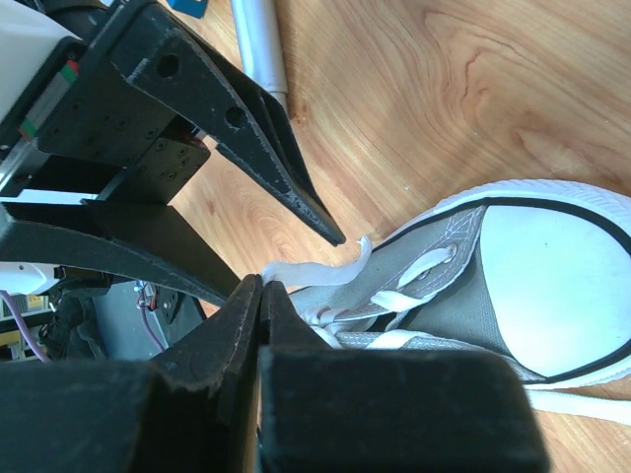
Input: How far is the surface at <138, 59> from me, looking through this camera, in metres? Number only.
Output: 0.121
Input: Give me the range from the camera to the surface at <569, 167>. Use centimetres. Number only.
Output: 19.1
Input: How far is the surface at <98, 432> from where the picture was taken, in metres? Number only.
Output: 0.030
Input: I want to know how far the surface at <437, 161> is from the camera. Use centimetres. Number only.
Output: 23.8
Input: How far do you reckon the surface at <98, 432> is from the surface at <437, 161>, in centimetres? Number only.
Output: 23.1
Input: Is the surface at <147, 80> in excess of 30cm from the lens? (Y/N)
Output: N
